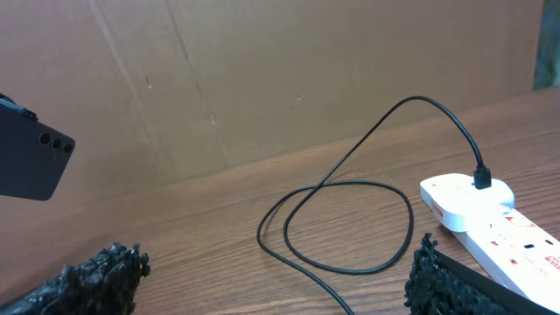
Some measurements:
Measure the sideways offset of the black plug from the jaws.
right by 22.7 centimetres
If the end effector travels 8.2 centimetres straight along where it's pointed, does it stop short of the black plug? True or false?
true
